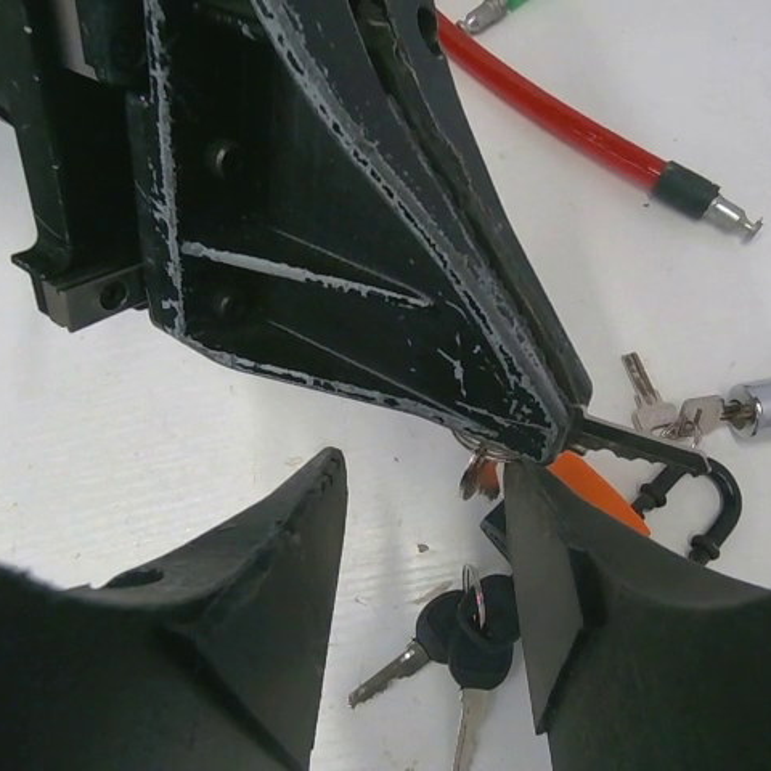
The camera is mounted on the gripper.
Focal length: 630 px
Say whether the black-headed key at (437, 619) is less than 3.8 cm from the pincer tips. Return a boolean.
False
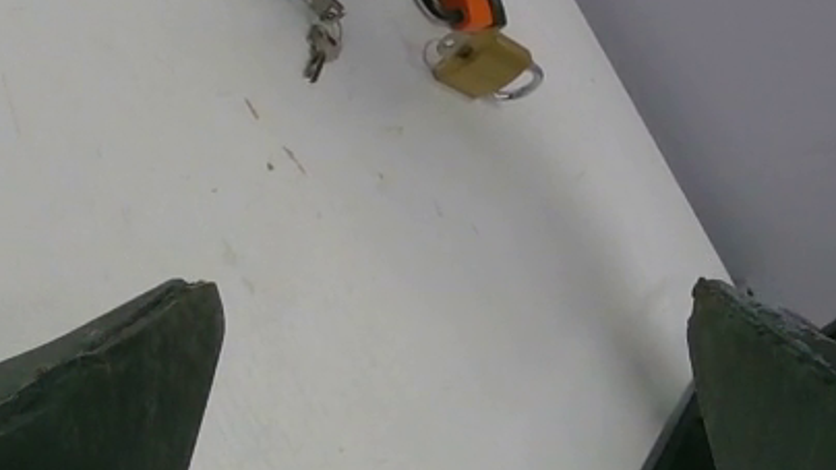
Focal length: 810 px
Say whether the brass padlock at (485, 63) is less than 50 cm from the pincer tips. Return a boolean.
True
